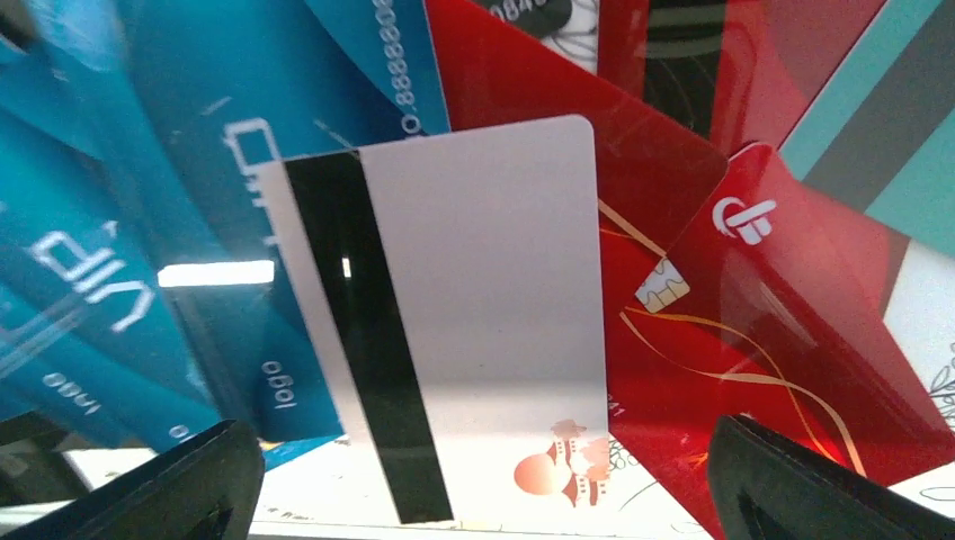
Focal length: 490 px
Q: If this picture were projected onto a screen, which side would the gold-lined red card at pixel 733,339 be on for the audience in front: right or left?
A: right
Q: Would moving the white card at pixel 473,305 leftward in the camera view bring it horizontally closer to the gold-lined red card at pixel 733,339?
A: no
